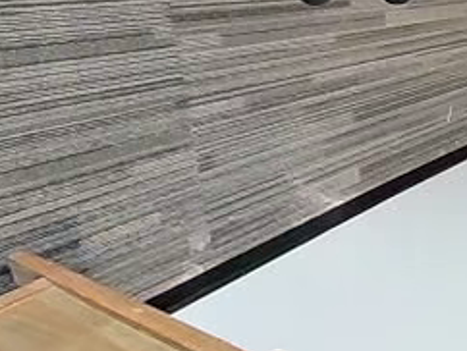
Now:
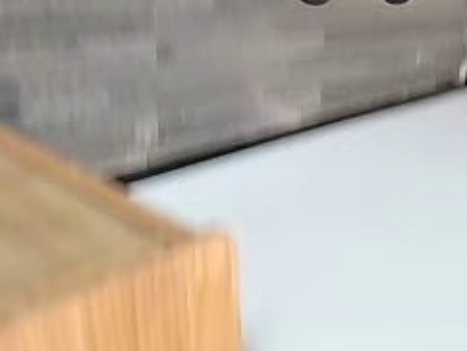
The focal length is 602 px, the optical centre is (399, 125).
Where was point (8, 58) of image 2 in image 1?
[65, 196]
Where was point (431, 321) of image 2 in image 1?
out of view
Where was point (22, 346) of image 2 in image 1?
out of view
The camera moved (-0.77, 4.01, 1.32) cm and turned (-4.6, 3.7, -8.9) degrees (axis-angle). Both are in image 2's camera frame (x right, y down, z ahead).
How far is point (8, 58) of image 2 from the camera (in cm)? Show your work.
Match in image 1: (65, 196)
Lens distortion: small
With the camera's turn undone = (65, 196) rotated by (4.6, -3.7, 8.9) degrees = (10, 92)
Shift in y = 92 − 58 = 34 px
Pixels from centre = 92 − 125 = -33 px
Depth = (focal length × move down − pixels from centre × move ahead) / shift = (602 × 4.01 − (-33) × 1.32) / 34 = (2414.02 − (-43.56)) / 34 = 2457.58 / 34 = 72.3 cm
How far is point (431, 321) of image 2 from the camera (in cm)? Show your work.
Match in image 1: out of view, so can't triangulate
Estimated depth ≈ 54.9 cm
